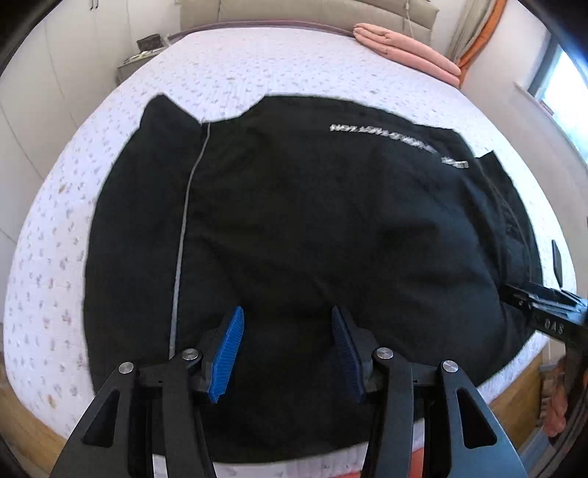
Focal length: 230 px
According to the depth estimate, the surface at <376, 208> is 14.1 centimetres from the camera.
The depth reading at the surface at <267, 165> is 15.4 centimetres.
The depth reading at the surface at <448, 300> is 12.2 centimetres.
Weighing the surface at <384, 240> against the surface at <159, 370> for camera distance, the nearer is the surface at <159, 370>.
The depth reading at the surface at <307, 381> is 10.6 centimetres.
